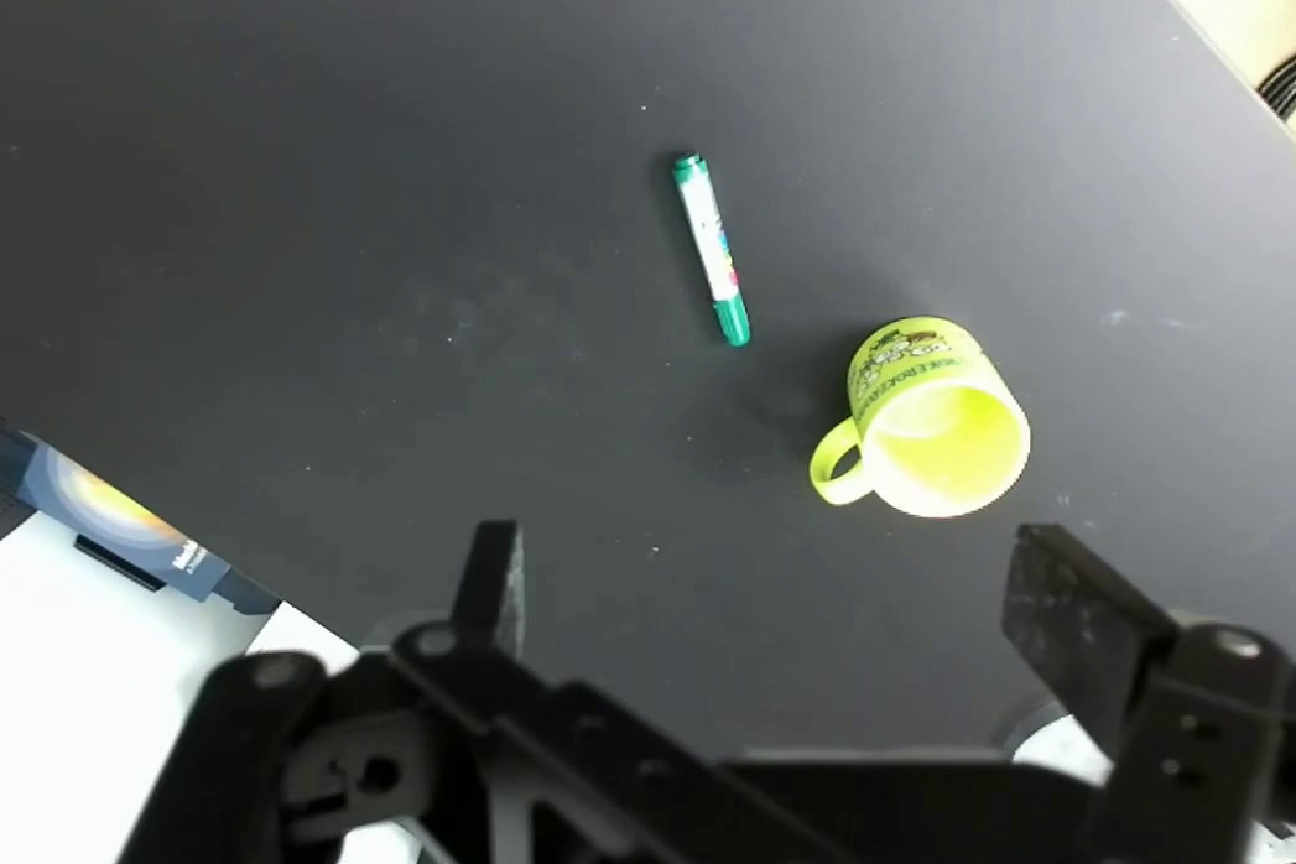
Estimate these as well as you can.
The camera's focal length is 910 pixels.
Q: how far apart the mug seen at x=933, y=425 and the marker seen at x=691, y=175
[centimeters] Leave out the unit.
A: 20.9
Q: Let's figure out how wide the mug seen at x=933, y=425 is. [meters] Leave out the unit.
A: 0.103
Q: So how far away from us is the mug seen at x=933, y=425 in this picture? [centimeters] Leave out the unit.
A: 55.0
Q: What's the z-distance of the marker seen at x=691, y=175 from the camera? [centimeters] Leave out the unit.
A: 52.0
